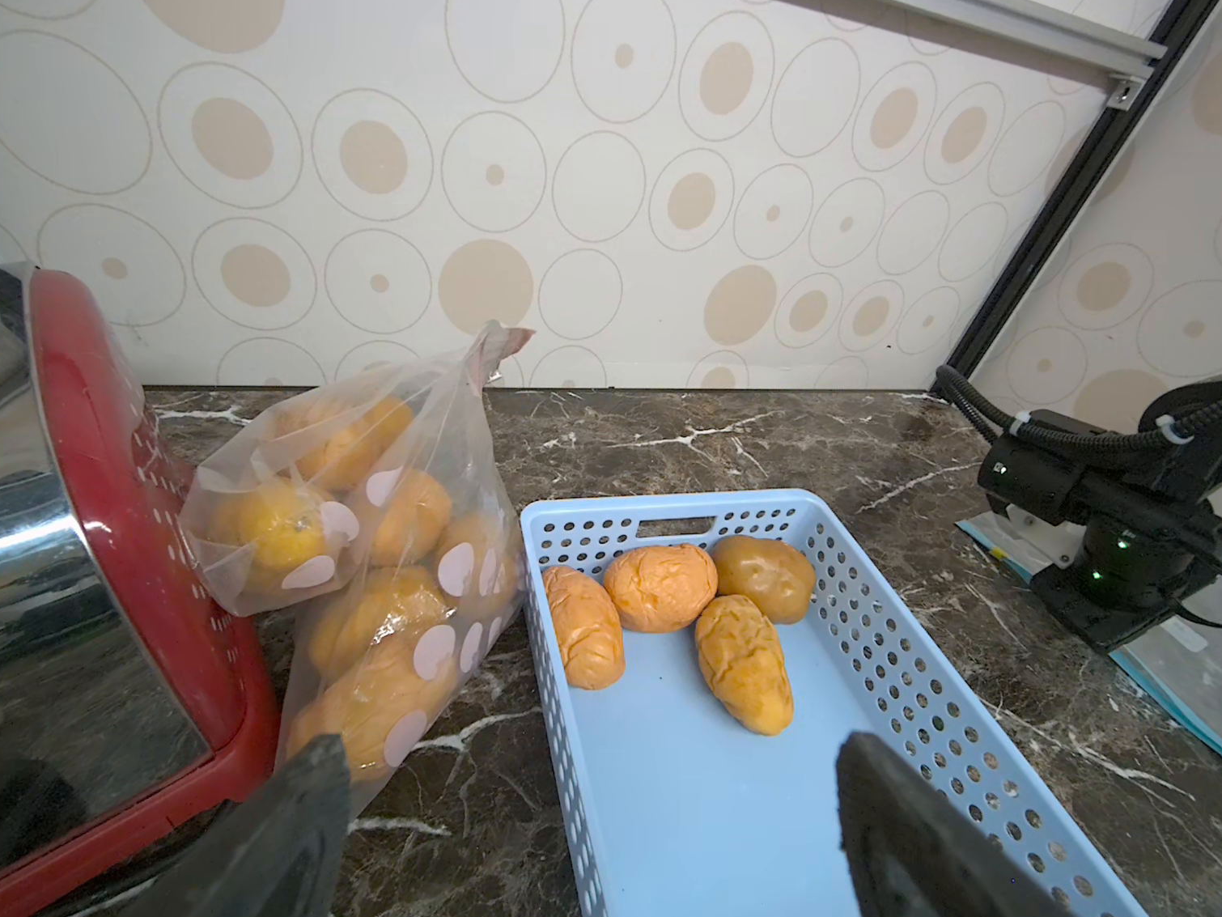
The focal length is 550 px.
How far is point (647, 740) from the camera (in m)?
0.354
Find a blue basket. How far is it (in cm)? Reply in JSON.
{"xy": [698, 808], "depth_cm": 32.8}
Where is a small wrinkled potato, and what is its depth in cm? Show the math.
Pixel: (741, 660)
Opposite edges: (703, 676), (783, 658)
Size in the image = √((783 − 703)² + (676 − 658)²) = 82 px
Actual size ≈ 5.4 cm
Distance from the camera = focal length × actual size ÷ size in the image = 550 × 5.4 ÷ 82 = 36.2 cm
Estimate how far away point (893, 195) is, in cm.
68.5
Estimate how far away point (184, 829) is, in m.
0.270
